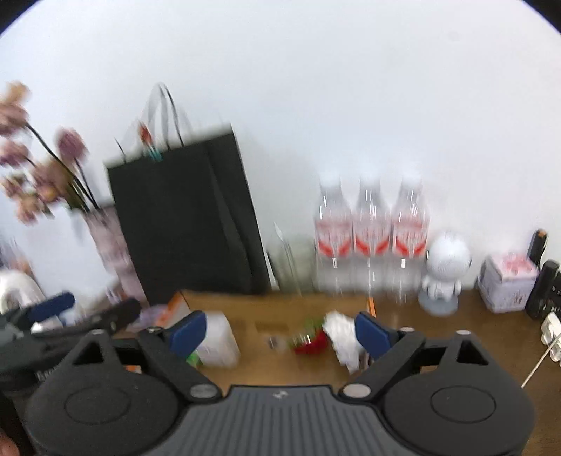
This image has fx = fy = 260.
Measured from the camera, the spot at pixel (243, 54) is 319 millimeters away.
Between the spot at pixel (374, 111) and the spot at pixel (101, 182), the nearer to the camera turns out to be the spot at pixel (374, 111).
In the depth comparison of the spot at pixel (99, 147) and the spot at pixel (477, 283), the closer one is the spot at pixel (477, 283).
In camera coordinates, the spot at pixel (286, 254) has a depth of 476 millimeters.
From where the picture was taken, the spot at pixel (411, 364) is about 72 millimeters away.
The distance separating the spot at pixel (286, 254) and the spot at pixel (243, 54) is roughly 360 millimeters.
